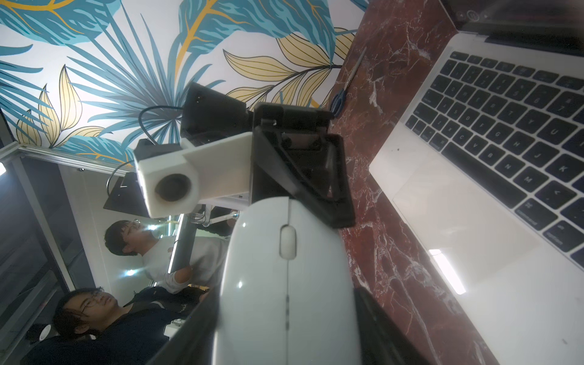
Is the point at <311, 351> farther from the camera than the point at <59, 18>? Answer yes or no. No
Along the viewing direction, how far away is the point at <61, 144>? Approx. 69.3 centimeters
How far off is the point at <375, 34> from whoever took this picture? Approx. 46.5 centimeters
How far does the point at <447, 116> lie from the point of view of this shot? Approx. 26.2 centimeters
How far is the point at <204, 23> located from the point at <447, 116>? Approx. 60.5 centimeters
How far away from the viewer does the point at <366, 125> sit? Approx. 43.3 centimeters
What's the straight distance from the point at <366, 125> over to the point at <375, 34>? Approx. 20.5 centimeters
